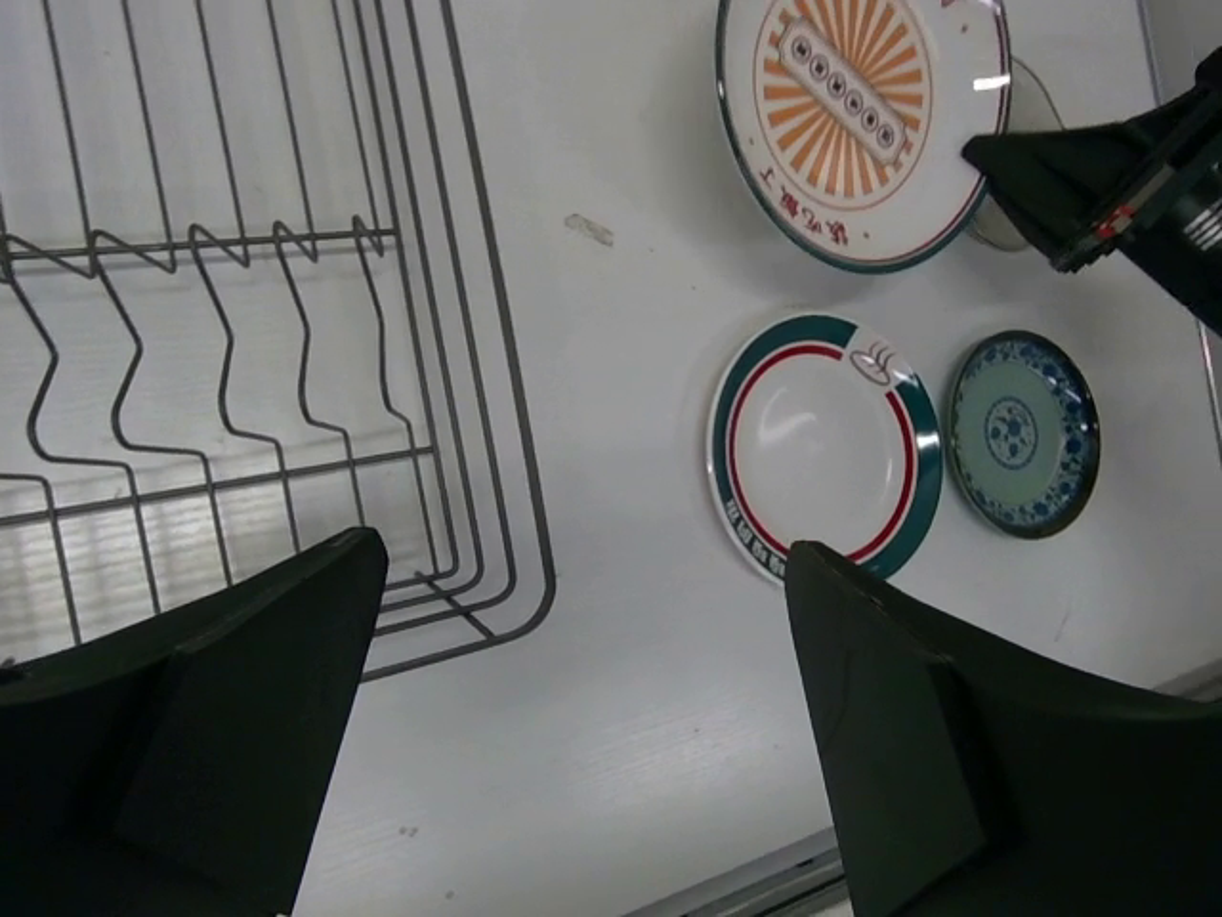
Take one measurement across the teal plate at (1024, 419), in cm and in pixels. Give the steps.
True size ~ 15.1 cm
Opposite edges: (1025, 331), (1025, 537)
Size in the image = 537 - 331 = 206 px
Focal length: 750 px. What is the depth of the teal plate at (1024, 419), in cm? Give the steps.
Distance = focal length * true size / size in the image = 750 * 15.1 / 206 = 55.0 cm
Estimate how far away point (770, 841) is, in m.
0.45
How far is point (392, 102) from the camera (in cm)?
39.6
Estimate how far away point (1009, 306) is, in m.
0.56
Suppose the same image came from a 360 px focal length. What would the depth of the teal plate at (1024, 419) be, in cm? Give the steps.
Distance = focal length * true size / size in the image = 360 * 15.1 / 206 = 26.4 cm
